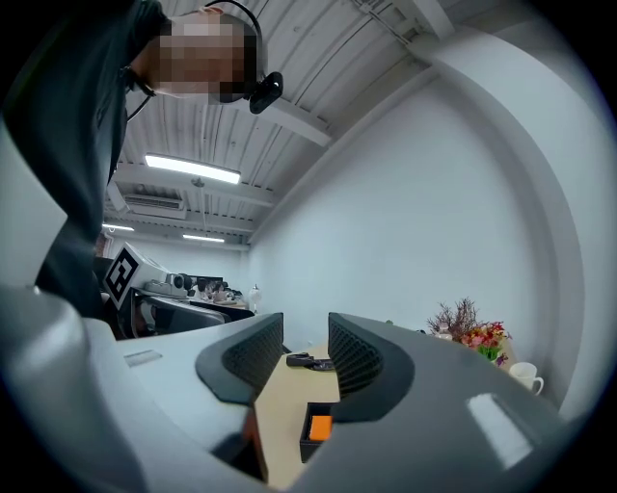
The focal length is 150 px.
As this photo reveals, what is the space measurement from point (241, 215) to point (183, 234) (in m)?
2.04

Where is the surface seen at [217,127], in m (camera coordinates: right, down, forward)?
(-1.192, -1.494, 1.400)

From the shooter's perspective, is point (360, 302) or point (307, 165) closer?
point (360, 302)

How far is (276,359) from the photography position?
96 mm

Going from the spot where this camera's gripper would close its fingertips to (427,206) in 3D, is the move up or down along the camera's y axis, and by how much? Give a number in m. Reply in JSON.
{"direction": "up", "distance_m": 0.294}

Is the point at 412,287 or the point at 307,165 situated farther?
the point at 307,165

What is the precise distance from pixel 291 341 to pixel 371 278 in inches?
64.30

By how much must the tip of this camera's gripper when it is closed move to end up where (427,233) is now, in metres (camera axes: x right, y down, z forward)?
(0.772, -0.113, 0.685)

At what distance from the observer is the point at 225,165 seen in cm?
200.5

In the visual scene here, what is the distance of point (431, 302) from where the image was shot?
0.71 meters

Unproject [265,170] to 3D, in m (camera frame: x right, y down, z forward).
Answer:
(-0.738, -1.211, 2.251)

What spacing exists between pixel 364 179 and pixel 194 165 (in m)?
1.81

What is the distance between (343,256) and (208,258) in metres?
4.29

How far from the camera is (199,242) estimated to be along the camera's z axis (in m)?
3.76

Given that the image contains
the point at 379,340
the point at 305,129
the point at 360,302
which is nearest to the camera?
the point at 379,340

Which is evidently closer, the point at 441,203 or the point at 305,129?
the point at 441,203

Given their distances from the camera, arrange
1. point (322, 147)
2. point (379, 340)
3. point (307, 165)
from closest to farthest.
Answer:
point (379, 340) → point (322, 147) → point (307, 165)

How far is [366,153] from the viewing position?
1238 millimetres

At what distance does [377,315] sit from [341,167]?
151.8 cm

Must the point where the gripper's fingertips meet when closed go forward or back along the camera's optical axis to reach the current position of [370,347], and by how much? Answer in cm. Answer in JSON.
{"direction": "back", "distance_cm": 4.5}

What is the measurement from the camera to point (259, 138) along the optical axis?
168.1 centimetres

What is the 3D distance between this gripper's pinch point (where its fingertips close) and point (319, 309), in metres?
1.61

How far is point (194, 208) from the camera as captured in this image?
3010mm

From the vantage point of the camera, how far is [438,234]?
734 millimetres

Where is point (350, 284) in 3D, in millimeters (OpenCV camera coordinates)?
(373, 382, 1271)

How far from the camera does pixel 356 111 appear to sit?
3.928ft

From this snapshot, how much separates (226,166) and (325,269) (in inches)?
87.45
